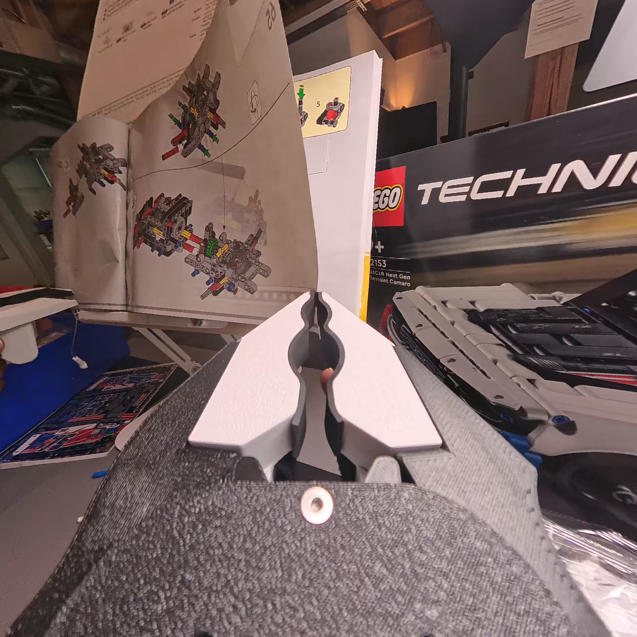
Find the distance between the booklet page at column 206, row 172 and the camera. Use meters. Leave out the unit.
0.203
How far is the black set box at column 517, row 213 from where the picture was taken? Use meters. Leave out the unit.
0.146
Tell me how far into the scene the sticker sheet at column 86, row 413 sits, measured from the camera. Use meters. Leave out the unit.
0.407
